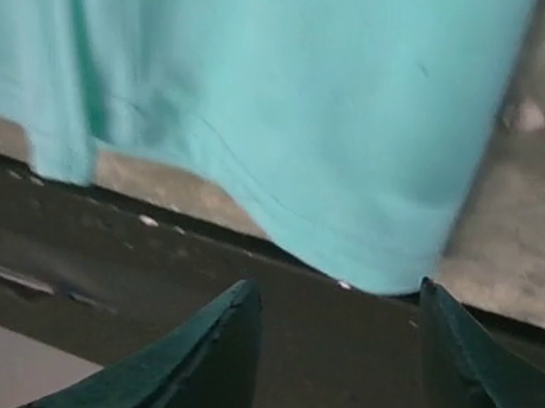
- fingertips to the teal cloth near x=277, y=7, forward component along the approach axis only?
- Approximately 67 millimeters.
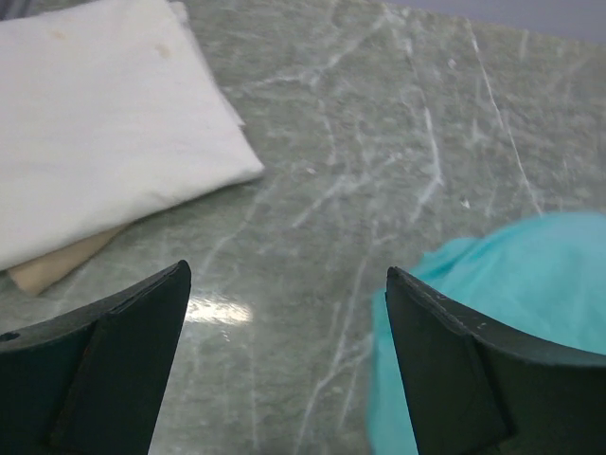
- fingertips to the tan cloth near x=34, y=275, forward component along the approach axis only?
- Approximately 75 millimeters.
